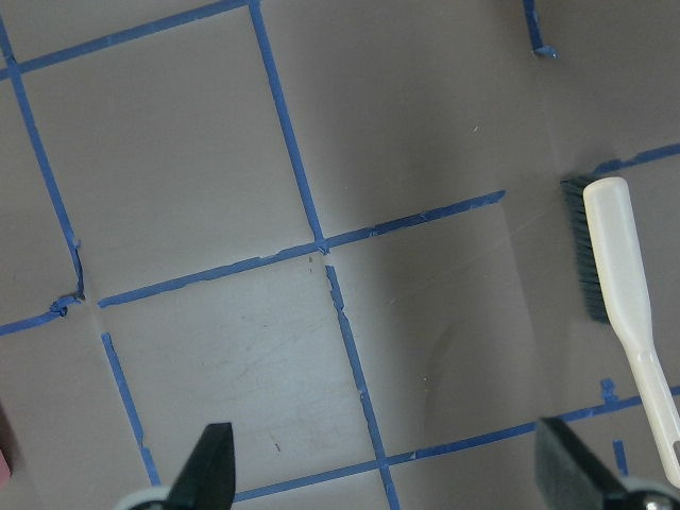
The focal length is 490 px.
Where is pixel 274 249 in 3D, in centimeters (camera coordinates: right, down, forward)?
(-6.8, -0.8, 48.8)

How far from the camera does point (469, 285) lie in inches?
19.22

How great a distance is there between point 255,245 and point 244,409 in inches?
6.78

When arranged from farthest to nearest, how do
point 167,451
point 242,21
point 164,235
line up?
1. point 167,451
2. point 164,235
3. point 242,21

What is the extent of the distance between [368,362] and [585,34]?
374mm

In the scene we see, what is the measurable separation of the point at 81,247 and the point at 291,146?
0.23m

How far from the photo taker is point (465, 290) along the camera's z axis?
0.49 m

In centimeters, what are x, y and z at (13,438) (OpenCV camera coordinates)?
(-35.2, 19.4, 52.3)

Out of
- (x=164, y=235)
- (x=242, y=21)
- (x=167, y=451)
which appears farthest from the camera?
(x=167, y=451)

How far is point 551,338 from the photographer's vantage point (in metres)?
0.49

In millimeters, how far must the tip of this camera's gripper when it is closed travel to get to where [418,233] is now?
337

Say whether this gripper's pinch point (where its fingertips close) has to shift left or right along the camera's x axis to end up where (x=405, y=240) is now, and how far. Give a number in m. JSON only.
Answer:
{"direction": "right", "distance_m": 0.049}

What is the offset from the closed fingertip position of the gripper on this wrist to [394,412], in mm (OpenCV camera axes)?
(41, 103, 349)

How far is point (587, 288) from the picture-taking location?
1.591 feet

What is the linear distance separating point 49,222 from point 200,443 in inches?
17.59

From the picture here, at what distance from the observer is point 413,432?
1.679 ft

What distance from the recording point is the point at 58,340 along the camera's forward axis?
507 mm

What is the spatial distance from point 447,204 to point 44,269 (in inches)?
16.08

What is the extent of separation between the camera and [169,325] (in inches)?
19.74

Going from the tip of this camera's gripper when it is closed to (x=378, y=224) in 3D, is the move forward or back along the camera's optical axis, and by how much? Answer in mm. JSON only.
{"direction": "forward", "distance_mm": 322}

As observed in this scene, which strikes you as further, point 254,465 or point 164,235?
point 254,465

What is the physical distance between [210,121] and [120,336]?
236mm

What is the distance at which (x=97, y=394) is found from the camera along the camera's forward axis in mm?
514

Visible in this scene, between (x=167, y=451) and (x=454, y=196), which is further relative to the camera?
(x=167, y=451)

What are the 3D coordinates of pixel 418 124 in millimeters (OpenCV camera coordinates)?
(71, -125, 468)

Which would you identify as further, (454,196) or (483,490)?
(483,490)

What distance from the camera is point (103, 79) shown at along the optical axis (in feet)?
1.54
